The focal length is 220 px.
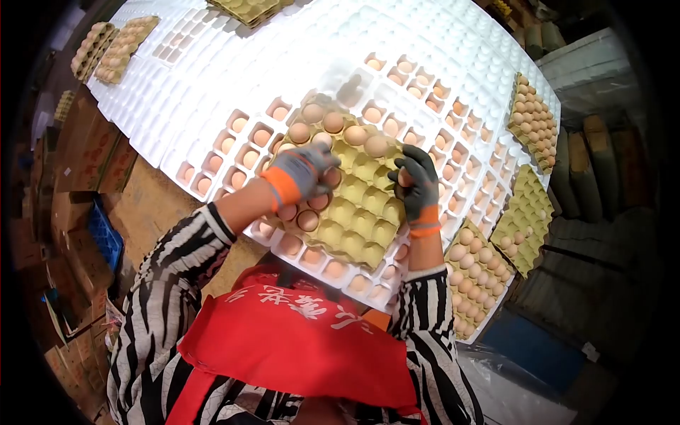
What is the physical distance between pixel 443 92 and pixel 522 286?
7.906 ft

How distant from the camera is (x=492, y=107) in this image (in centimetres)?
51.2

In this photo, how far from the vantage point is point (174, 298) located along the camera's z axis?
18.8 centimetres

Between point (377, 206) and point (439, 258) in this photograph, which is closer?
point (439, 258)

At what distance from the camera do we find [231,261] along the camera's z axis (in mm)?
1281

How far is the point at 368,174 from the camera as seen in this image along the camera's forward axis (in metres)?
0.44

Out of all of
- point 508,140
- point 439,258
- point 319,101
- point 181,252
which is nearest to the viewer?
point 181,252

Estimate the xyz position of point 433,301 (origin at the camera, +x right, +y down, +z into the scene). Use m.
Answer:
(0.153, 0.159, 0.313)

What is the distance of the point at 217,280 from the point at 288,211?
1.23 meters

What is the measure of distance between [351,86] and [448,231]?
43.1 cm

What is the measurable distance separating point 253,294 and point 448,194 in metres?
0.49

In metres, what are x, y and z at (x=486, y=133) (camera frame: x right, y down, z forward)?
(0.434, -0.216, 0.516)

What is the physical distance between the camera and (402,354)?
9.36 inches

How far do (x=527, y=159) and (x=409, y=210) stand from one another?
59.2cm

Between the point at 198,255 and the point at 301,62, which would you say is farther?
the point at 301,62

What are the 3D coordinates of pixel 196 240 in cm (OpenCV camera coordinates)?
(-19.3, 4.6, 24.2)

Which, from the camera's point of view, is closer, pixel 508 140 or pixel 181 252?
pixel 181 252

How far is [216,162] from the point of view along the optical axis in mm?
446

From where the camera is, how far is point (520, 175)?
51.1cm

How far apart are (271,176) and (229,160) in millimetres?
212

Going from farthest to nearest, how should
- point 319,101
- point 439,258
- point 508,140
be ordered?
1. point 508,140
2. point 319,101
3. point 439,258

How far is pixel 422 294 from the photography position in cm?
32.7

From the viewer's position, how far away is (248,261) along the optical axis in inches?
49.55
